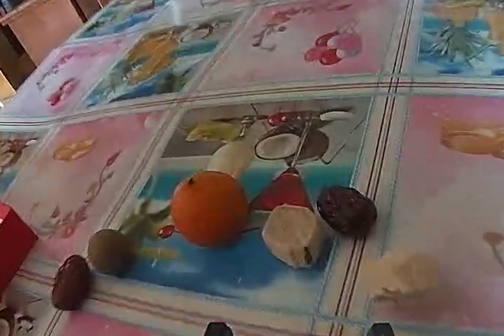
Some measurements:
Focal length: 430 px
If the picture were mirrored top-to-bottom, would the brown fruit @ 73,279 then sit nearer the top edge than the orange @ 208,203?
yes
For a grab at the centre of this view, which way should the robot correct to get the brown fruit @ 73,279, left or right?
left
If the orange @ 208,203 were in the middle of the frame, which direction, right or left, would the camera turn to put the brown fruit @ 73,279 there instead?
left
